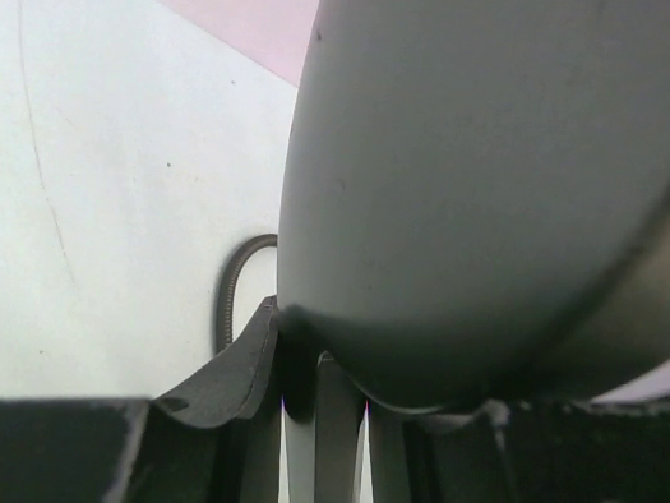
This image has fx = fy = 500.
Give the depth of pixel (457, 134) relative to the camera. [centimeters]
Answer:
7.1 centimeters.
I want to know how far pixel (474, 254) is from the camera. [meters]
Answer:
0.068 meters or so.
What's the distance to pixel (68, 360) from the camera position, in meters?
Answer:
Around 0.302 meters.
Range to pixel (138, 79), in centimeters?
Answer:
Looks like 47.0 centimeters.
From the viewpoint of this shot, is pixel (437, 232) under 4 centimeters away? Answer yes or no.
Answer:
No.
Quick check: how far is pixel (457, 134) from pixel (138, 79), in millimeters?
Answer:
Roughly 473 millimeters.
